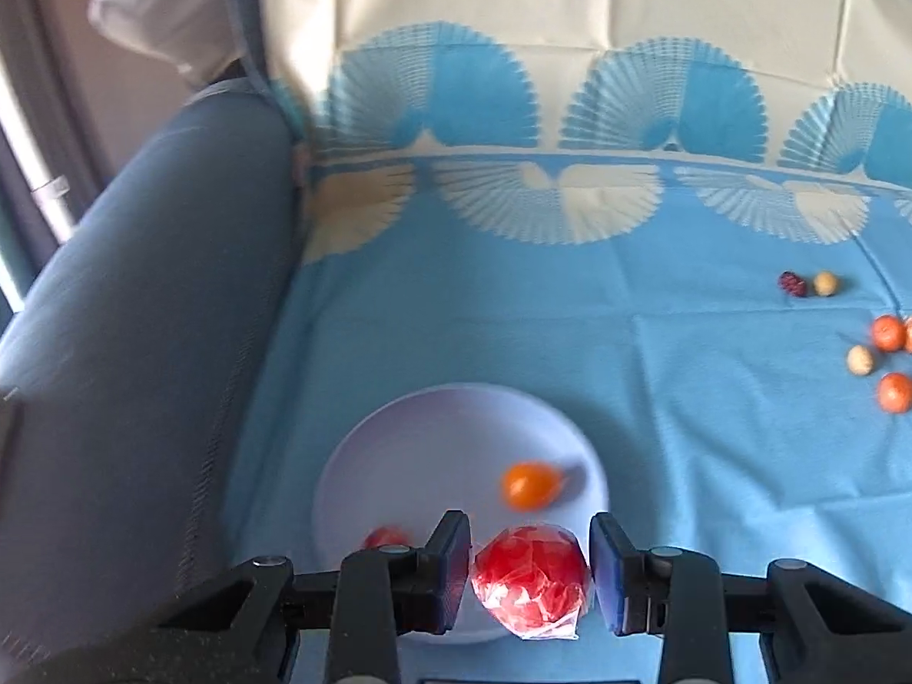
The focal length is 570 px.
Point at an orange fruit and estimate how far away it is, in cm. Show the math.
Location: (530, 485)
Opposite edges: (502, 489), (562, 482)
Span in the image = √((562 - 502)² + (489 - 482)²) = 60 px
Real span ≈ 4.1 cm
Distance from the camera = focal length · real span / span in the image = 570 · 4.1 / 60 = 39.0 cm
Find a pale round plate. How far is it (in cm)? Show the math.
Location: (436, 450)
Opposite edges: (320, 480), (601, 467)
Span in the image = √((601 - 320)² + (480 - 467)²) = 281 px
Real span ≈ 19.6 cm
Distance from the camera = focal length · real span / span in the image = 570 · 19.6 / 281 = 39.8 cm
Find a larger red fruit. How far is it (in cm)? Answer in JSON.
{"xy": [530, 576], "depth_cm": 13.2}
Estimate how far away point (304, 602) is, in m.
0.091
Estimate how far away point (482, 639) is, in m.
0.322
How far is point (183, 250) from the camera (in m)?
0.386
